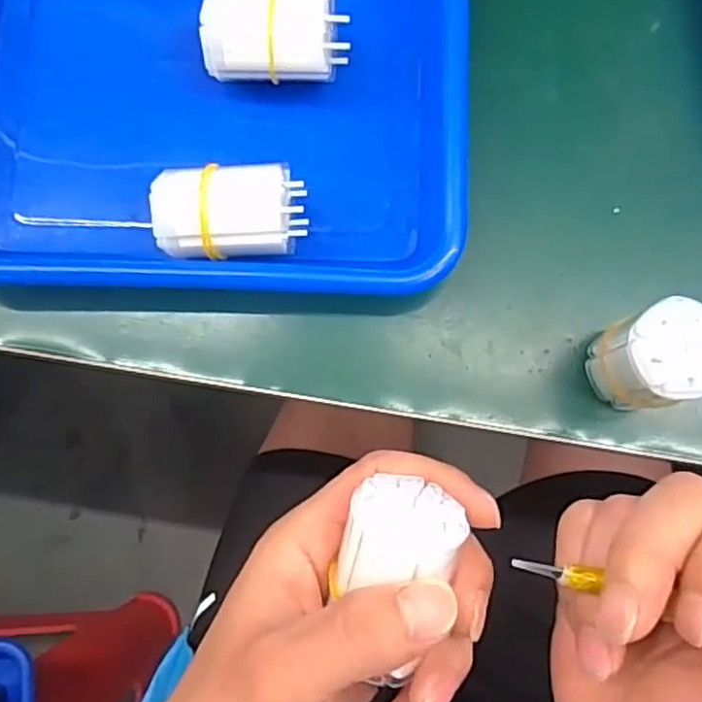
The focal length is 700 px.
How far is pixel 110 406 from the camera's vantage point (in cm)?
104.5

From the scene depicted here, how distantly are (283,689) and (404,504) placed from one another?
6.6 centimetres

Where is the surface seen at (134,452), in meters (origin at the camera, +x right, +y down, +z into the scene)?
(-0.324, 0.153, 1.048)

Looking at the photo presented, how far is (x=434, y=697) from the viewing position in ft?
0.748

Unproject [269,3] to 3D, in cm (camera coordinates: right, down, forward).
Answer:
(-3.6, -15.3, 31.1)

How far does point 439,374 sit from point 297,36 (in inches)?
6.50

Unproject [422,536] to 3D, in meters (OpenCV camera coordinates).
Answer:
(0.023, 0.059, 0.220)

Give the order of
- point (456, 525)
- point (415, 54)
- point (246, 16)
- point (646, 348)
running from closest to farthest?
point (456, 525) < point (646, 348) < point (246, 16) < point (415, 54)

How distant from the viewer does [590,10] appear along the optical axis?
0.354m

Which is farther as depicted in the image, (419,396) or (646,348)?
(419,396)

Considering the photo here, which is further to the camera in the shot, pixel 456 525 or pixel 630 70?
pixel 630 70

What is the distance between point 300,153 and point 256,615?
21.8 cm

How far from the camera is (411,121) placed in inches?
13.51

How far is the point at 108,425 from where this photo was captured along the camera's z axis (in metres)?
1.044

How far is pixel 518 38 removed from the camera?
1.156ft

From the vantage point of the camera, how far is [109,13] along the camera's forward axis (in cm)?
35.8

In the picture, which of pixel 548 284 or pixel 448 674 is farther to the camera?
pixel 548 284

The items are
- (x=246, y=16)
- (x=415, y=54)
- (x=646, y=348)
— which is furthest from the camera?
(x=415, y=54)

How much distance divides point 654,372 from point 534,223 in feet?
0.344

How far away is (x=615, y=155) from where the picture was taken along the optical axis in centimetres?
34.3

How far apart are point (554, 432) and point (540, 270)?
0.253ft

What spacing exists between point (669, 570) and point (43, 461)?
3.287 ft

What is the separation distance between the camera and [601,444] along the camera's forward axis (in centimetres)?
31.9
